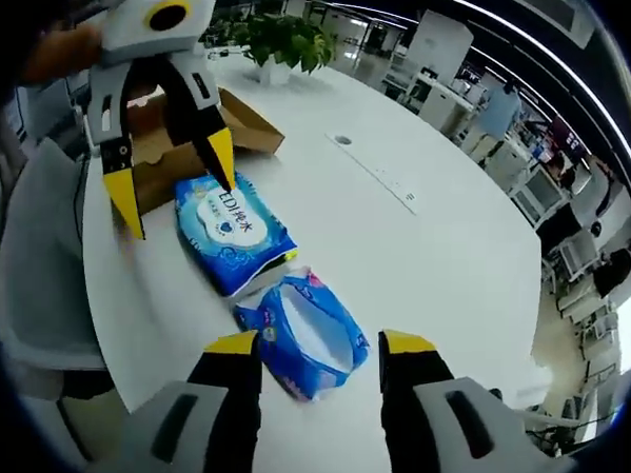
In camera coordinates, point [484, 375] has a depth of 23.8cm.
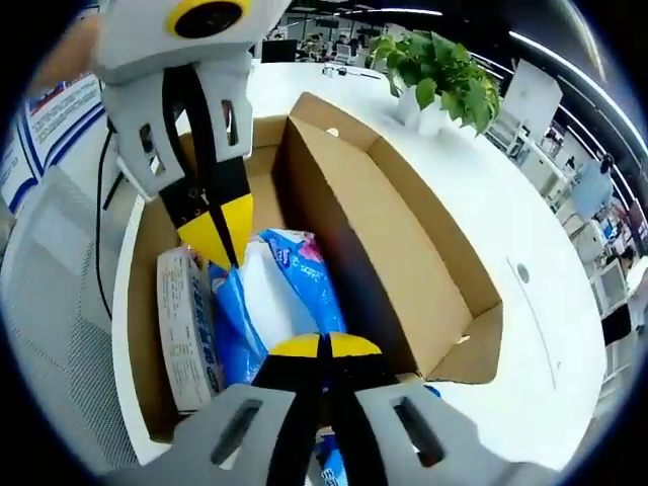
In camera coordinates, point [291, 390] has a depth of 5.8cm.
